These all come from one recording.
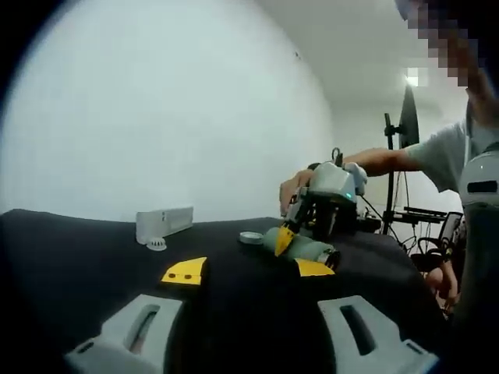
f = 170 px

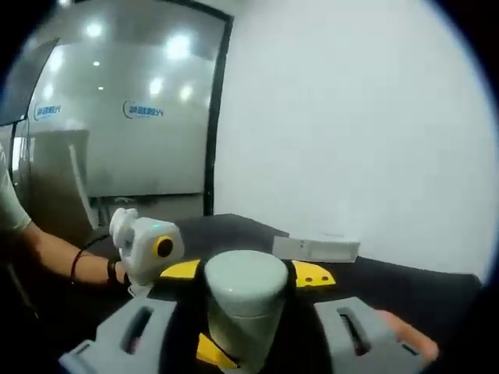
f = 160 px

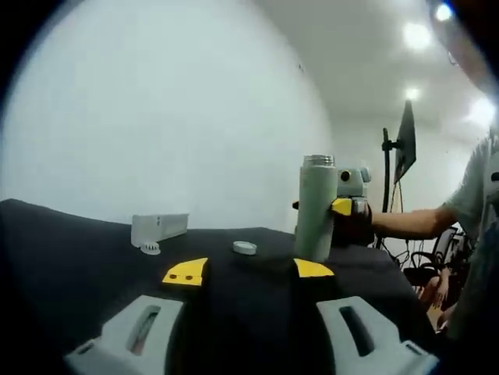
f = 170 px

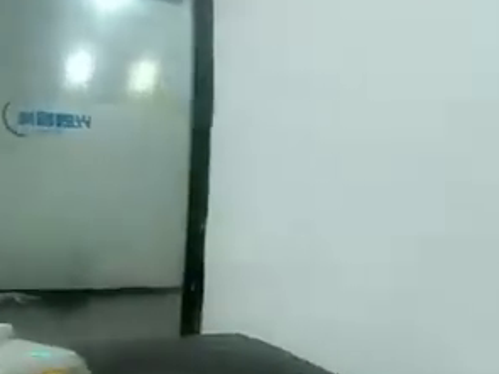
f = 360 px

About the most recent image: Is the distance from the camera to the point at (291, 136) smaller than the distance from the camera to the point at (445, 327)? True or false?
false
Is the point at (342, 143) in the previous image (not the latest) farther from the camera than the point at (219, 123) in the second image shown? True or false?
true
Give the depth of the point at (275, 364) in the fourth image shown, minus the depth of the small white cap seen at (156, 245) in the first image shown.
34 centimetres
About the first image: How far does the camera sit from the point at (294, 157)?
117 centimetres
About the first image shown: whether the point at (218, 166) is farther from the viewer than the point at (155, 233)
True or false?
true
